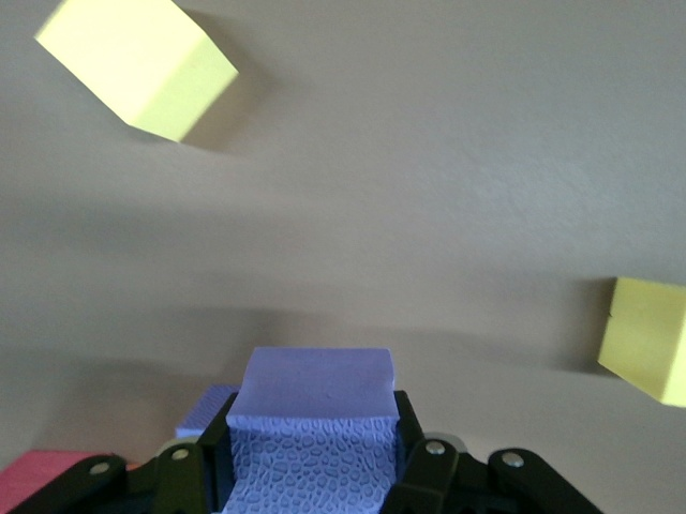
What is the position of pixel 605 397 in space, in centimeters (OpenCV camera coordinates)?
(18.2, 9.8, 28.8)

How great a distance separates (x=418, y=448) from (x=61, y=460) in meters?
0.30

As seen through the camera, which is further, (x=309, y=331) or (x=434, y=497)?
(x=309, y=331)

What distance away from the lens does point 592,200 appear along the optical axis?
10.73 inches

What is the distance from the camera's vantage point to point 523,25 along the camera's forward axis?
0.855 feet

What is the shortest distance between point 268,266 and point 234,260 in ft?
0.08

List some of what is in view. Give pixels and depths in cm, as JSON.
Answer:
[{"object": "purple block", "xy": [314, 429], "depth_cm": 12.8}]

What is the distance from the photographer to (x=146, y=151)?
0.889 ft

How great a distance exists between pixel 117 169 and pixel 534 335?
302 mm

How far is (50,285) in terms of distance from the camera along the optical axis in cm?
28.2

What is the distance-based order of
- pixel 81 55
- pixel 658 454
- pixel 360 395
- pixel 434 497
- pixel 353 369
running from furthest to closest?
pixel 658 454 > pixel 81 55 > pixel 353 369 > pixel 360 395 > pixel 434 497

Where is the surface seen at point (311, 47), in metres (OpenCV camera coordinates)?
(-0.022, -0.135, 0.263)

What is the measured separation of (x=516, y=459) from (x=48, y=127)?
0.32 m

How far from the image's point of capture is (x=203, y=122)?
268mm

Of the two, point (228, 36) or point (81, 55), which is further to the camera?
point (228, 36)

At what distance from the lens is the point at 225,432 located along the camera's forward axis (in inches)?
5.08

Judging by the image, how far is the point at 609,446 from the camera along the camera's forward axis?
0.962 feet

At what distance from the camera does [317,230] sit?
0.28 meters
